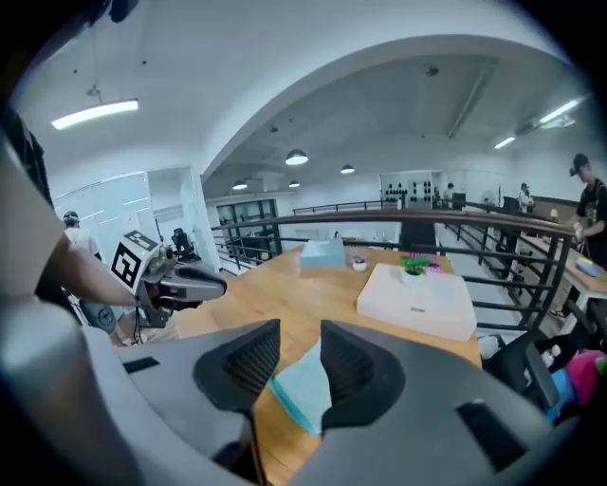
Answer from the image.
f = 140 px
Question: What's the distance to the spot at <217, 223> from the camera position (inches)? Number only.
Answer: 205.0

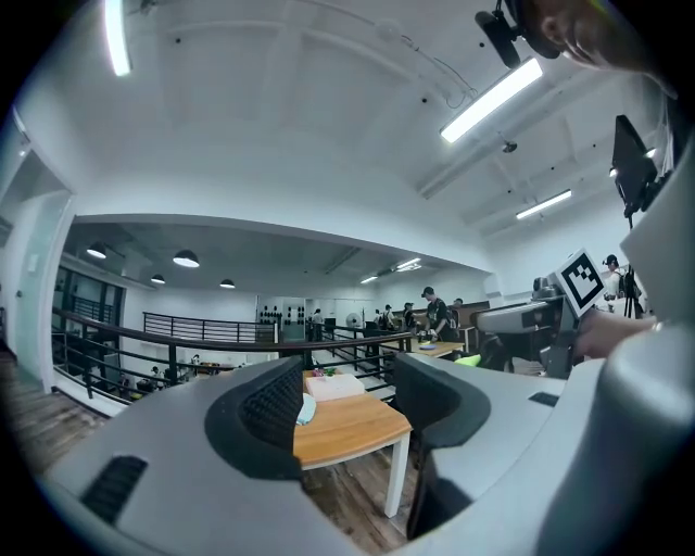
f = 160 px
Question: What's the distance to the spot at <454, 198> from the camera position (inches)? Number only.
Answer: 110.1

